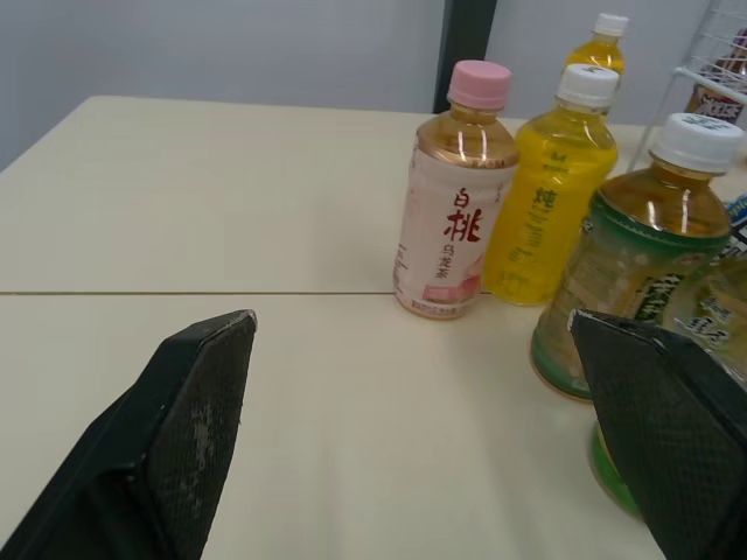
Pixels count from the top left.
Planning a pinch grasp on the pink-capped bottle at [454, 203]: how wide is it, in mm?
Maybe 55mm.

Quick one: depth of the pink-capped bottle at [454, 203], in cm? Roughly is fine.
That's 26cm.

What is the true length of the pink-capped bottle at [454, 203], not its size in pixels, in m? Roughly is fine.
around 0.16m

